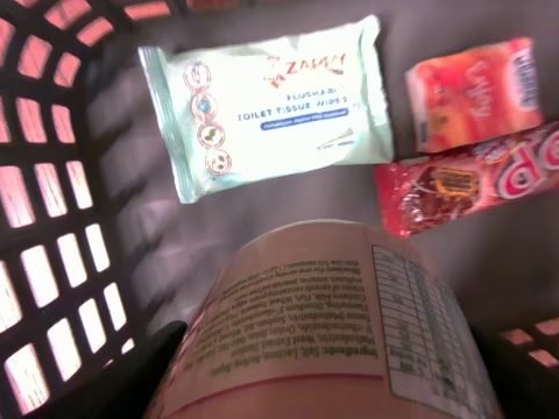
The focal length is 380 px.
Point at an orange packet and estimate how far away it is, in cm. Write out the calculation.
Pixel: (473, 94)
Edge pixels: (412, 110), (535, 80)
Apparent size = sqrt((535 - 412)^2 + (110 - 80)^2) = 127 px
True size: about 7.4 cm
Distance from the camera = focal length * true size / apparent size = 380 * 7.4 / 127 = 22.1 cm
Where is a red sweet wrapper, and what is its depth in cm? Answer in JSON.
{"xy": [502, 175], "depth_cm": 24.0}
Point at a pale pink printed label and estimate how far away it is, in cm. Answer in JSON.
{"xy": [333, 304], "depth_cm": 6.4}
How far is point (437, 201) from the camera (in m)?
0.238
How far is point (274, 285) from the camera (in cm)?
6.9
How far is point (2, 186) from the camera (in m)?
0.151
